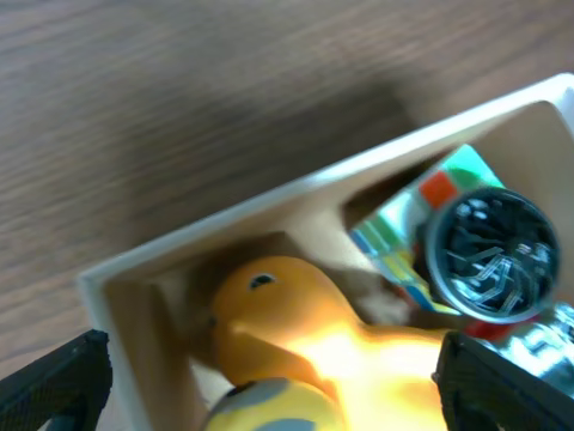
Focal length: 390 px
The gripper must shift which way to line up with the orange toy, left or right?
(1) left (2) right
2
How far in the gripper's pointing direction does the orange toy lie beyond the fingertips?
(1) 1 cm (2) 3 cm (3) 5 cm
3
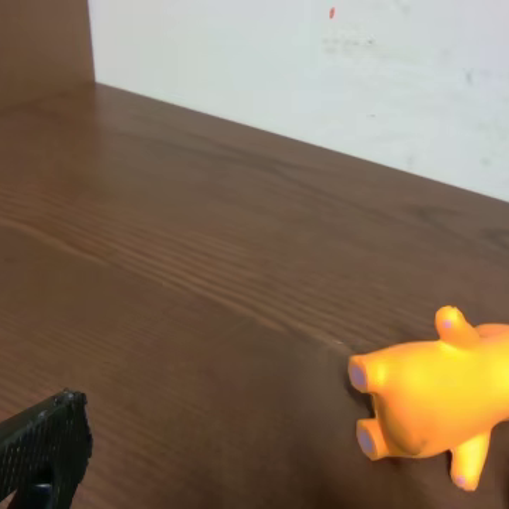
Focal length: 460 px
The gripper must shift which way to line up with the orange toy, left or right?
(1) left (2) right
2
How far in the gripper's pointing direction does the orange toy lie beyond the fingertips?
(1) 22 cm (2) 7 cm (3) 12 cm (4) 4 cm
3
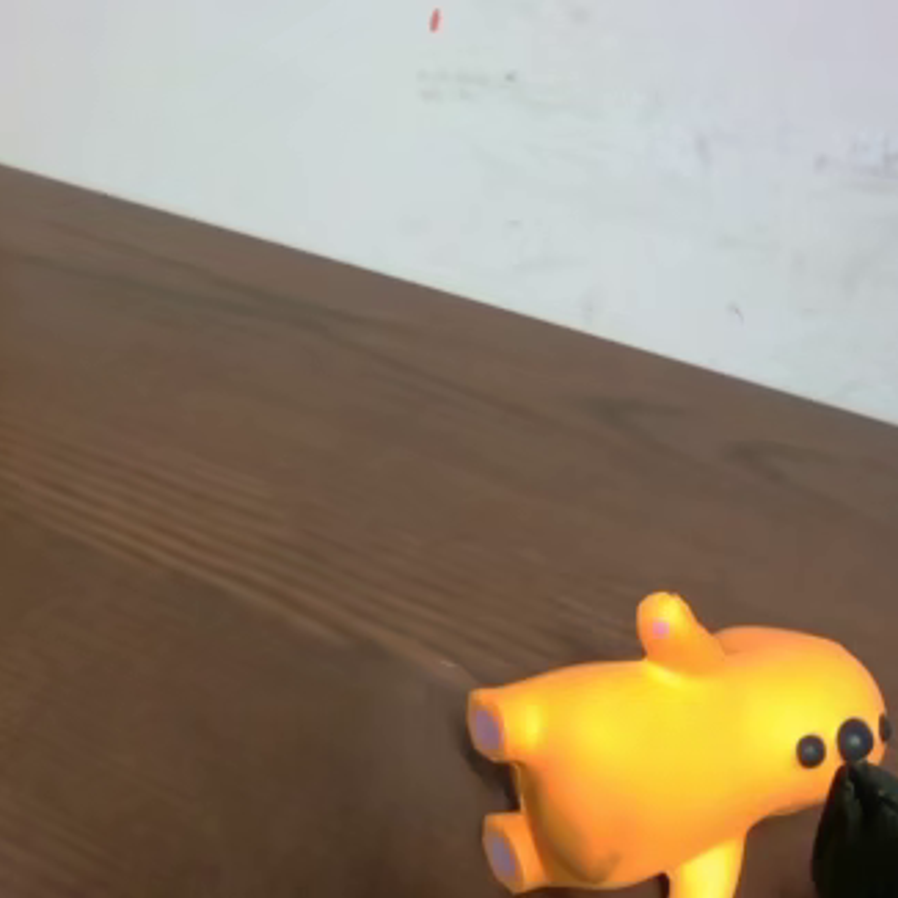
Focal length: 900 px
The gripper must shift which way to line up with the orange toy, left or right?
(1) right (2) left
1
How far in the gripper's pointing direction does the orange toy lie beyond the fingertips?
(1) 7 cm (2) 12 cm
2
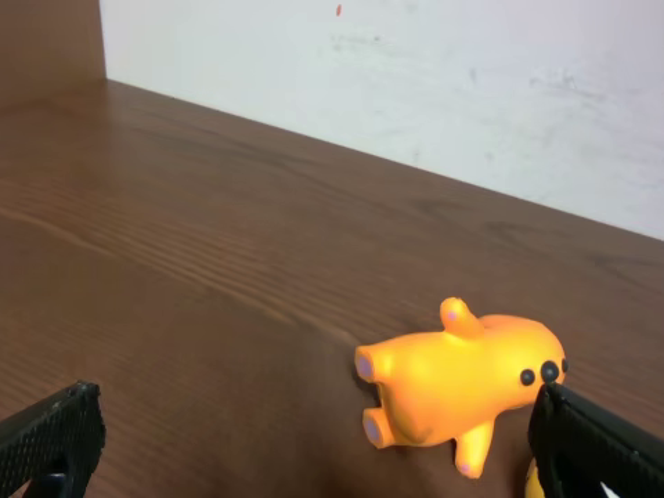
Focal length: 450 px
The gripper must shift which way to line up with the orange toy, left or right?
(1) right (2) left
1
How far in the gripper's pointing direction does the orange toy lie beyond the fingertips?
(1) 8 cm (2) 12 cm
2
